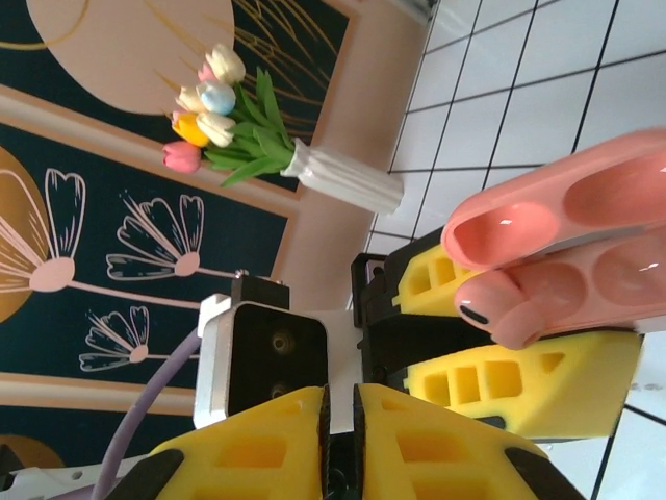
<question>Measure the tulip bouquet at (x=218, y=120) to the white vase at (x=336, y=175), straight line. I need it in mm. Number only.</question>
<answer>173</answer>
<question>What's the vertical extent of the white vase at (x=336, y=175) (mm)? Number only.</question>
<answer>174</answer>
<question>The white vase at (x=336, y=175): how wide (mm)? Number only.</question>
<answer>59</answer>
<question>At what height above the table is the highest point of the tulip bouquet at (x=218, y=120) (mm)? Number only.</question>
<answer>324</answer>
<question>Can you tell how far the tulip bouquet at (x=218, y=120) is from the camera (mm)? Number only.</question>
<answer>456</answer>
